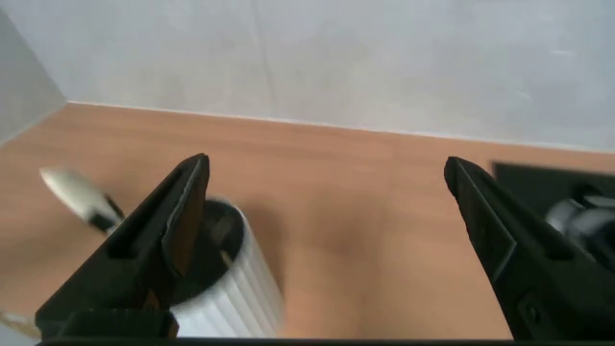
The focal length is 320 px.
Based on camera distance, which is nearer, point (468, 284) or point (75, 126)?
point (468, 284)

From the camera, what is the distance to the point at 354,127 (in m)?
0.787

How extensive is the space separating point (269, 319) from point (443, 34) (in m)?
0.572

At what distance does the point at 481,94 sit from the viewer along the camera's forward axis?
64.3 centimetres

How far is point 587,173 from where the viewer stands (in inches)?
23.05

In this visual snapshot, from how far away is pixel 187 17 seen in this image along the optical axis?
72.1cm

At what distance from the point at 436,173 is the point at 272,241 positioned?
1.166 feet

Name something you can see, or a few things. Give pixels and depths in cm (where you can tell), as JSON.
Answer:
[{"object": "holder", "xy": [231, 279], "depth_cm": 29.5}, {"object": "utensil handle", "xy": [83, 196]}]

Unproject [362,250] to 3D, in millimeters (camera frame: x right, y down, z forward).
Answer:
(96, 132, 525)

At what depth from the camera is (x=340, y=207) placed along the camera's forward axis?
59.9cm

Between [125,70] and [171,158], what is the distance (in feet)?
1.103

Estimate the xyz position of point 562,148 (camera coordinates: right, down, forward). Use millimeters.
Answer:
(539, -48, 649)

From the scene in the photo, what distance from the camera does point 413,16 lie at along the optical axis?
58.0 centimetres

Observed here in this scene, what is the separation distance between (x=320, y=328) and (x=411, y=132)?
0.493 meters

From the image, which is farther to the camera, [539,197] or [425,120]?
[425,120]

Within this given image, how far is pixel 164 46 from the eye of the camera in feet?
2.611

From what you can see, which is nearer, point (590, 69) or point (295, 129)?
point (590, 69)

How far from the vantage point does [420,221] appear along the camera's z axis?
1.817ft
